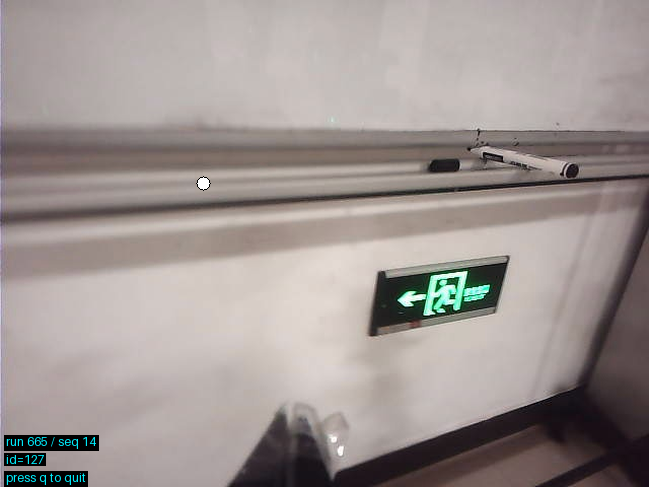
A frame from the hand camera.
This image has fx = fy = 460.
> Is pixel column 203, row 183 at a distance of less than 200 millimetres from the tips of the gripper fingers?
No.
